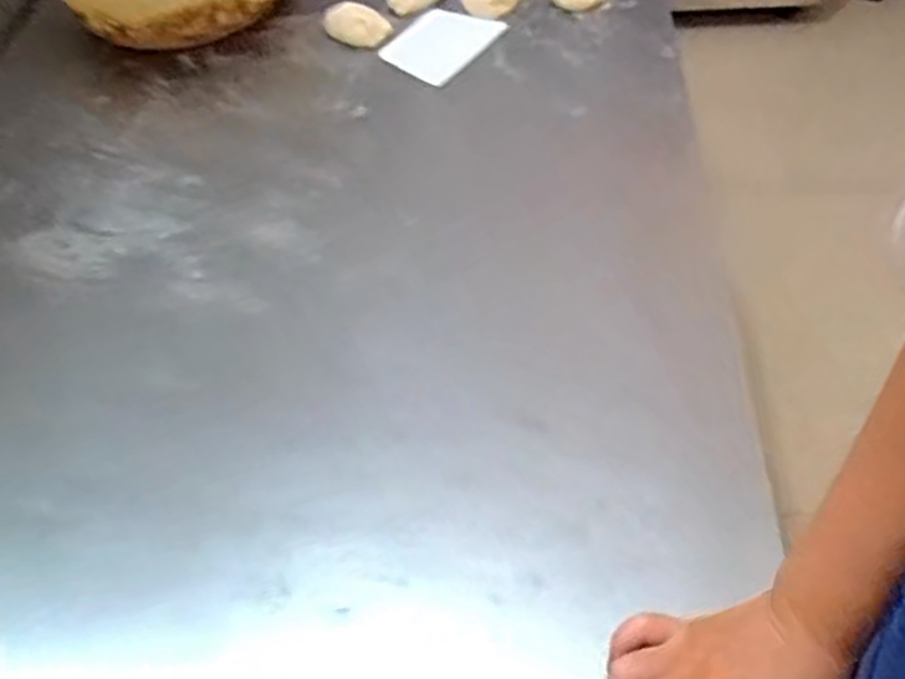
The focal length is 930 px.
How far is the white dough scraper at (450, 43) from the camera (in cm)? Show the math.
Edges: (378, 53), (507, 25)
Actual span ≈ 14.9 cm
Apparent span = √((507 - 378)² + (53 - 25)²) = 132 px
Depth = focal length · actual span / apparent span = 930 · 14.9 / 132 = 105.0 cm
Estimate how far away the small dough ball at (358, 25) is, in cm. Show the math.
Edges: (325, 12), (387, 40)
Actual span ≈ 7.8 cm
Apparent span = √((387 - 325)² + (40 - 12)²) = 68 px
Depth = focal length · actual span / apparent span = 930 · 7.8 / 68 = 106.7 cm
